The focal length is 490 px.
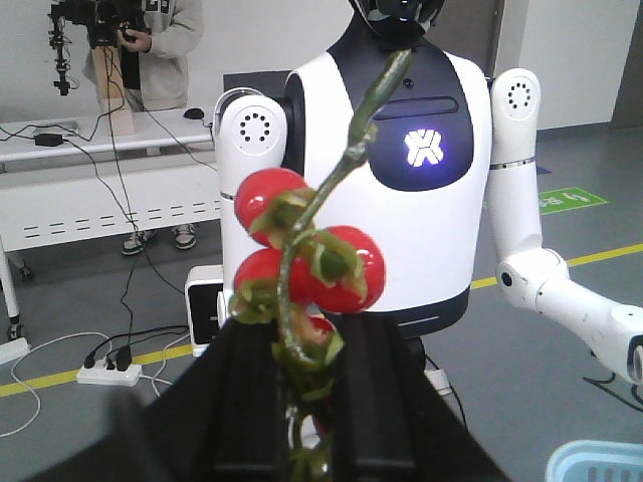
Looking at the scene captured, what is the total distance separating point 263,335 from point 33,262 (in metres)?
2.950

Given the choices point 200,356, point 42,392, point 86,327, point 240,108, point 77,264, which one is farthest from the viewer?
point 77,264

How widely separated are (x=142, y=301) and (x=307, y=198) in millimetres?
2373

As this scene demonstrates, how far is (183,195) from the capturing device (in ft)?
7.259

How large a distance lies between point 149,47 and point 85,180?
2.061ft

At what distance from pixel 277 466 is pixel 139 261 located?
2748 millimetres

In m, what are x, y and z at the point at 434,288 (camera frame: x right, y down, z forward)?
(0.192, 0.107, 0.760)

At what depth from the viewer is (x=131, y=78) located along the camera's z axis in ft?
7.782

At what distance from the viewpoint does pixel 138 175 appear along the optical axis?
211.1cm

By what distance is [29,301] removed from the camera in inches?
92.11

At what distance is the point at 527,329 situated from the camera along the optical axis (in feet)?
6.922

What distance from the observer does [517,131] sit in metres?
0.801

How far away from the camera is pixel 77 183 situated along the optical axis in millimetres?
2044

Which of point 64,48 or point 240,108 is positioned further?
point 64,48

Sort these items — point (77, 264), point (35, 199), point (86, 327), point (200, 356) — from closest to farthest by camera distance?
point (200, 356), point (35, 199), point (86, 327), point (77, 264)

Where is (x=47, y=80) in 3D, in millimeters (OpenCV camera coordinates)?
(-1592, -844, 3047)

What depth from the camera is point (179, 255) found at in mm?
2731

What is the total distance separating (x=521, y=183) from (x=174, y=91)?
6.455 feet

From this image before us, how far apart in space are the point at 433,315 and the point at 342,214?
23.4cm

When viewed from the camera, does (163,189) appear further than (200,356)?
Yes

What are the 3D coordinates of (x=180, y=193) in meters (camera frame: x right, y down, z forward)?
(-0.572, -0.115, 2.205)

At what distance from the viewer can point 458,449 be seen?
79 millimetres

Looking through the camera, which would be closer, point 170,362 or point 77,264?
point 170,362
